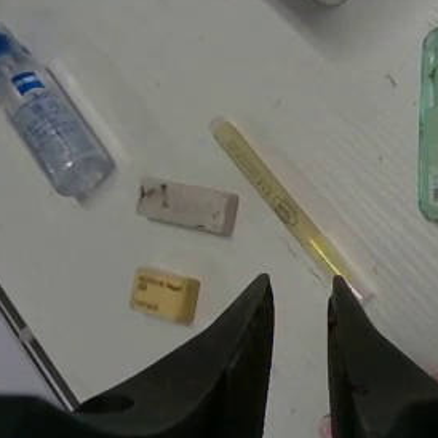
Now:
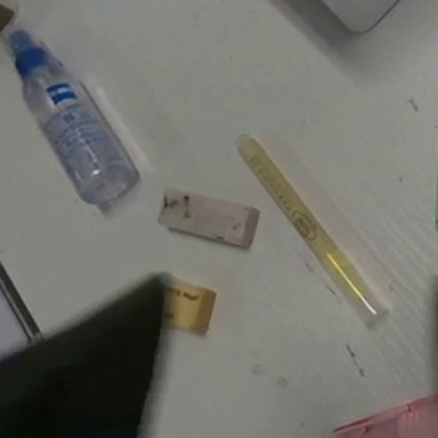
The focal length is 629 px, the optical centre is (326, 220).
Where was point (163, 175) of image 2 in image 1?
[139, 162]
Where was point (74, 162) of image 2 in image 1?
[46, 155]
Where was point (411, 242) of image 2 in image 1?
[394, 223]
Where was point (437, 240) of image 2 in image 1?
[420, 220]
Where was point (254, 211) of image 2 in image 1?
[234, 198]
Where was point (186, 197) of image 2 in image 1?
[163, 186]
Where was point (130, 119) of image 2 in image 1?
[101, 105]
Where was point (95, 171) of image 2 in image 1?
[68, 164]
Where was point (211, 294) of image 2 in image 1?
[195, 284]
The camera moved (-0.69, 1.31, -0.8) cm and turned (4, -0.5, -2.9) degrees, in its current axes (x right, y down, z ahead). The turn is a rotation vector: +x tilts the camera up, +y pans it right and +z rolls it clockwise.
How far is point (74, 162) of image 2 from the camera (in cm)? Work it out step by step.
Same point in image 1: (46, 155)
Lens distortion: small
Corrected for the turn = (46, 155) rotated by (-4, 0.5, 2.9) degrees = (57, 185)
Shift in y = 185 - 162 = 23 px
Pixels from centre = 185 - 220 = -35 px
Depth = (focal length · move down - pixels from centre · move ahead) / shift = (629 · 1.31 - (-35) · (-0.8)) / 23 = (823.99 - 28) / 23 = 795.99 / 23 = 34.6 cm
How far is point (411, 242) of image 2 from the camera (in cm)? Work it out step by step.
Same point in image 1: (394, 223)
Lens distortion: small
Corrected for the turn = (394, 223) rotated by (-4, 0.5, 2.9) degrees = (398, 271)
Shift in y = 271 - 242 = 29 px
Pixels from centre = 271 - 220 = 51 px
Depth = (focal length · move down - pixels from centre · move ahead) / shift = (629 · 1.31 - 51 · (-0.8)) / 29 = (823.99 - (-40.8)) / 29 = 864.79 / 29 = 29.8 cm
